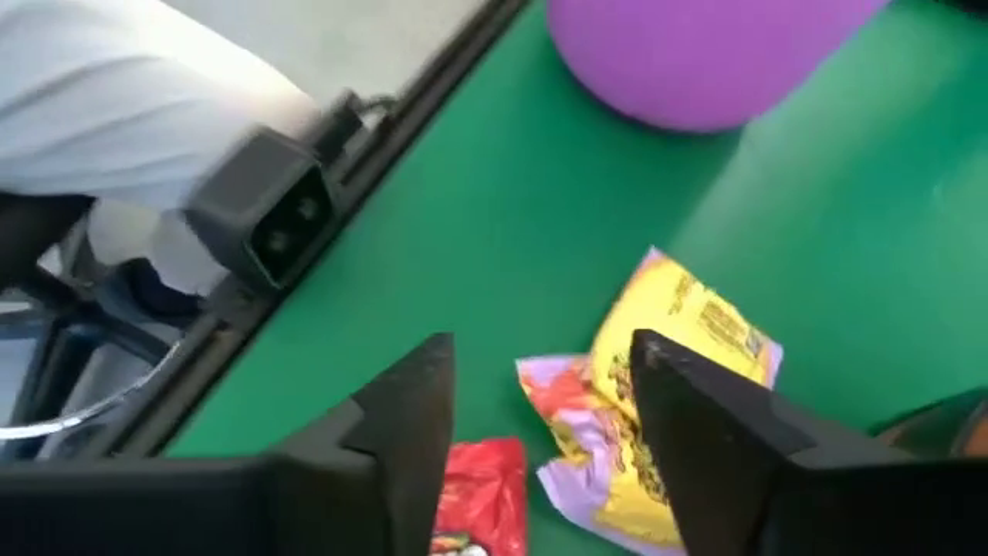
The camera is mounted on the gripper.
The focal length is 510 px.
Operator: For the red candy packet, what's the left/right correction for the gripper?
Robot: 1.4 cm to the left or so.
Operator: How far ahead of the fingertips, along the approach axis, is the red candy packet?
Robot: About 4.0 cm.
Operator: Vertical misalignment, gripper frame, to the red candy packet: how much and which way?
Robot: 8.8 cm down relative to the gripper axis.
